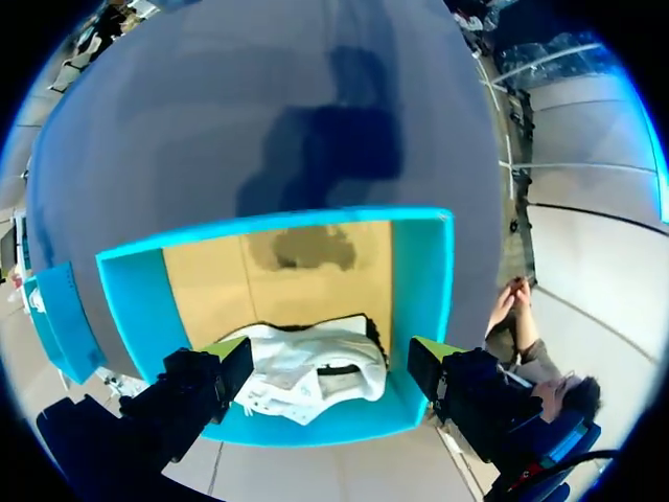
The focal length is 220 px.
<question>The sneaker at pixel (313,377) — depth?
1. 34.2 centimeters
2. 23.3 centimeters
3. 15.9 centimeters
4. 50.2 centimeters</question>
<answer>2</answer>
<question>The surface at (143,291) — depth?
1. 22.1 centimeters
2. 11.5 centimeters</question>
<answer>1</answer>
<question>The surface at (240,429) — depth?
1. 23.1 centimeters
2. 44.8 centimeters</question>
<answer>1</answer>
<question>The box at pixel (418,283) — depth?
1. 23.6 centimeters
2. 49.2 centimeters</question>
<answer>1</answer>
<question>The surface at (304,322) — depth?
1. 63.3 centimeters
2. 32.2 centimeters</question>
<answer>2</answer>
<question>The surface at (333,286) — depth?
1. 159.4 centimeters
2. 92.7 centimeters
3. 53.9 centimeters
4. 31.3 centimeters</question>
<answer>4</answer>
